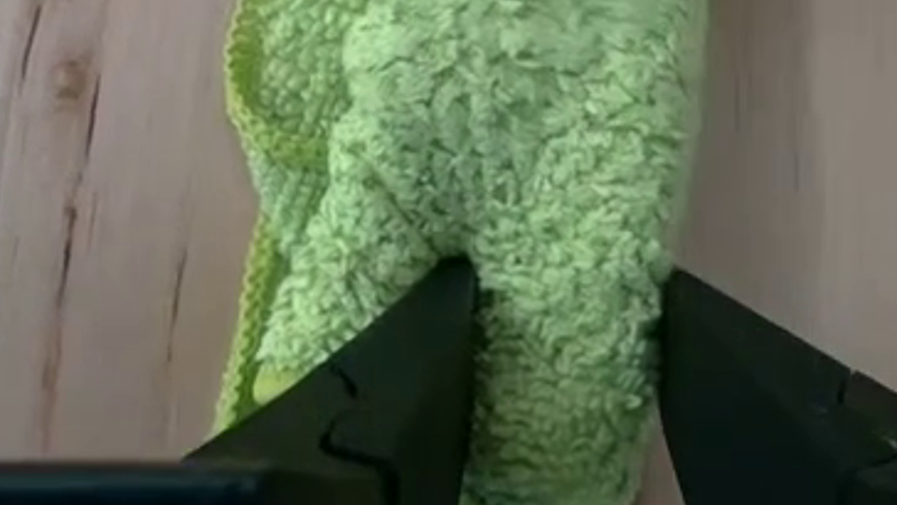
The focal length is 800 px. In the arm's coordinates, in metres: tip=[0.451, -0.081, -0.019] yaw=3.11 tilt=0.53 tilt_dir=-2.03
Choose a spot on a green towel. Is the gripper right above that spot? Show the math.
Green towel: pixel (464, 52)
Going straight down, the gripper lands at: (575, 308)
Offset right in the picture ~ -0.019 m
Offset up in the picture ~ 0.029 m
Picture right, in the arm's axes = (cos(yaw), sin(yaw)) = (cos(3.11), sin(3.11)) = (-1.000, 0.032)
Picture up, in the arm's axes = (-sin(yaw), cos(yaw)) = (-0.032, -1.000)
Move = offset right * picture right + offset up * picture up = -0.019 * (-1.000, 0.032) + 0.029 * (-0.032, -1.000) = (0.018, -0.030) m
Target = tip + move = (0.451, -0.081) + (0.018, -0.030) = (0.469, -0.111) m
Distance to move = sqrt(0.018**2 + (-0.030)**2) = 0.035 m
Lined up (within 0.02 m)? 0.035 >= 0.02, so no
